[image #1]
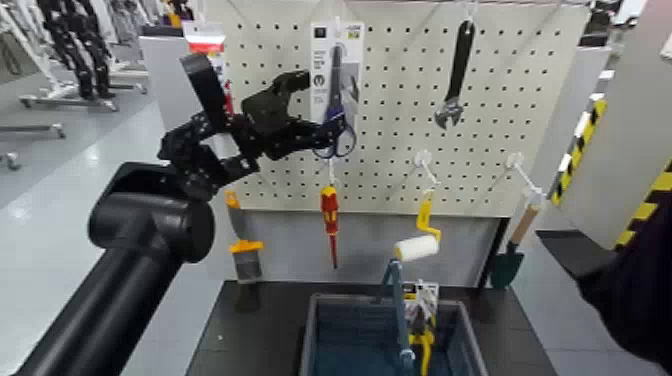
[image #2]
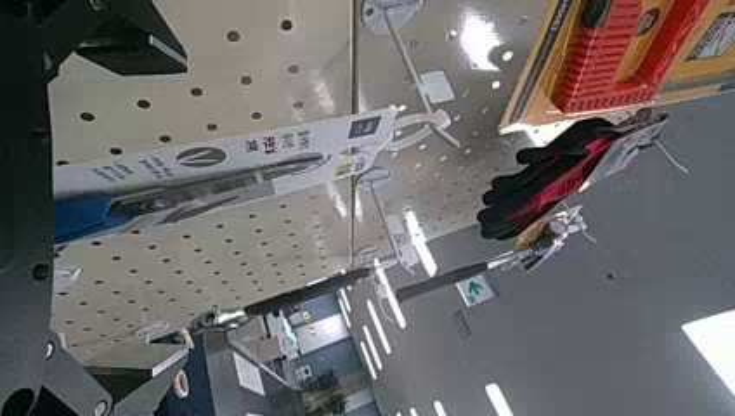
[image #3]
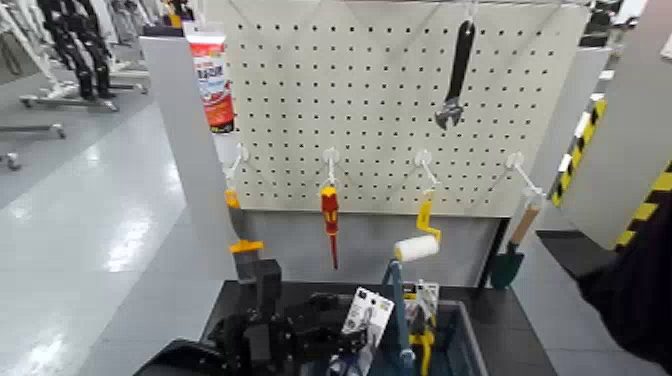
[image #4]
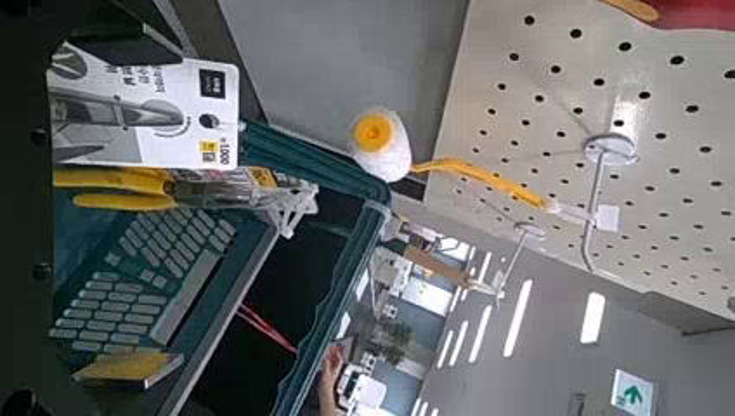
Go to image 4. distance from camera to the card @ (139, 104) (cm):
19.1
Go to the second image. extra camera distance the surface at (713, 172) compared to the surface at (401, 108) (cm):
98.2
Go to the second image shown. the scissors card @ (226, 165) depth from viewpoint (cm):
14.7
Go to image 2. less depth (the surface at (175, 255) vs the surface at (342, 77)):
surface at (342, 77)
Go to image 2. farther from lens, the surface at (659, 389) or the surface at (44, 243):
surface at (659, 389)
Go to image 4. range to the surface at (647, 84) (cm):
23.6
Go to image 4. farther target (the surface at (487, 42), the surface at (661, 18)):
surface at (487, 42)
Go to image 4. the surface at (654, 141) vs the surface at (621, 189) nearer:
surface at (654, 141)
